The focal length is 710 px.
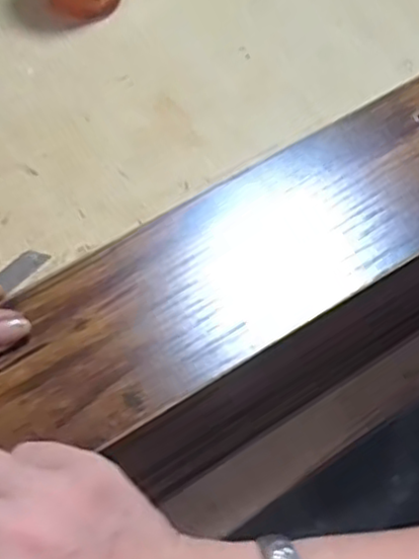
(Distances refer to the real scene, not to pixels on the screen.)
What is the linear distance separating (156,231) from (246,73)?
0.288 meters

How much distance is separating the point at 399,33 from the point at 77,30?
0.901ft

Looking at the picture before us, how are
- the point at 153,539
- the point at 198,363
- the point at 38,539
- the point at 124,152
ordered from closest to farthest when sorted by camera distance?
1. the point at 38,539
2. the point at 153,539
3. the point at 198,363
4. the point at 124,152

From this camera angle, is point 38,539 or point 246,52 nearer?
point 38,539

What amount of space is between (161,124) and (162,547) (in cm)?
37.8

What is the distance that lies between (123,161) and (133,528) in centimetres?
35.0

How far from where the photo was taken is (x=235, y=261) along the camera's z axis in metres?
0.348

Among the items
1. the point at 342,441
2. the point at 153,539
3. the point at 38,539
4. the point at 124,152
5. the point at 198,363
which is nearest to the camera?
the point at 38,539

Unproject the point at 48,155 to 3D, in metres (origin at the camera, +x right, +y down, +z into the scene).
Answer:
(-0.126, -0.097, 0.558)

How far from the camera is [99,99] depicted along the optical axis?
1.897ft

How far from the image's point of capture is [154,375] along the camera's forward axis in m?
0.320

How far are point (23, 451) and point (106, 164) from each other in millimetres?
322

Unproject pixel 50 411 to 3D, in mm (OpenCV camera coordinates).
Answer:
(-69, 57, 310)

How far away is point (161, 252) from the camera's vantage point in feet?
1.140

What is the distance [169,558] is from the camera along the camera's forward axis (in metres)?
0.262

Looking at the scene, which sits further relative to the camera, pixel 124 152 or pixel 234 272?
pixel 124 152

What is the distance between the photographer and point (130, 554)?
0.250m

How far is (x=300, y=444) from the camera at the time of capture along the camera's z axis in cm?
47.4

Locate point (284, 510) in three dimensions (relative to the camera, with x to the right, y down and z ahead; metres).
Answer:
(0.125, 0.383, 1.181)

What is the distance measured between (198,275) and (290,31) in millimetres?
354

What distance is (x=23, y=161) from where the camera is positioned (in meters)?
0.555

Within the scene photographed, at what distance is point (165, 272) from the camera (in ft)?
1.126

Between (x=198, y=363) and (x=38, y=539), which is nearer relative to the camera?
(x=38, y=539)
